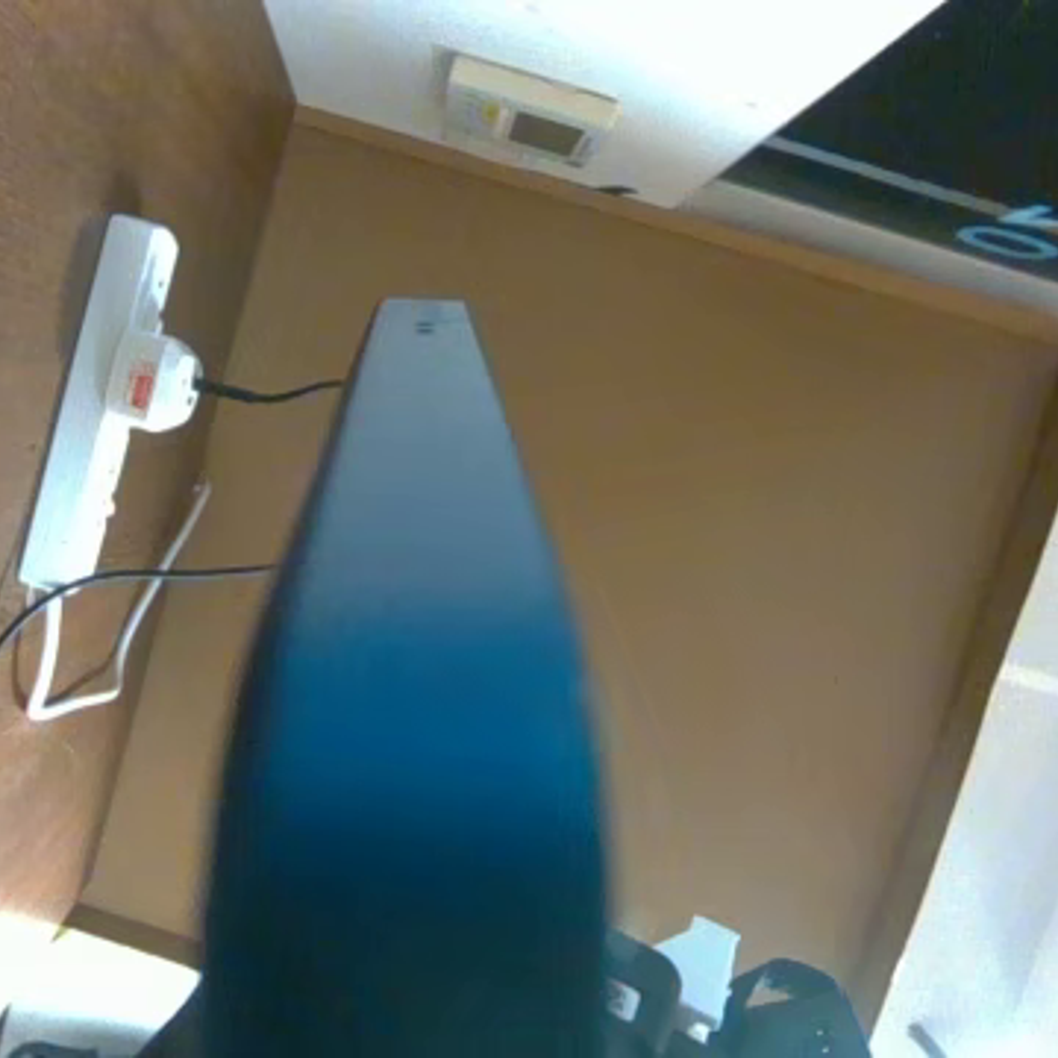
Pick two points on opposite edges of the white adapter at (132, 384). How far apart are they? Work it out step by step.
Physical size ≈ 20.0 cm
Opposite edges: (80, 578), (173, 235)
Size in pixels = √((173 − 80)² + (578 − 235)²) = 355 px
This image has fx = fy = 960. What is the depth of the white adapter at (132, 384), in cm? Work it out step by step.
Distance from the camera = focal length × physical size / size in pixels = 960 × 20.0 / 355 = 54.1 cm
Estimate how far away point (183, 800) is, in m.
0.970
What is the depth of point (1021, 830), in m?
2.130
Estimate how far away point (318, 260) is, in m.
0.886
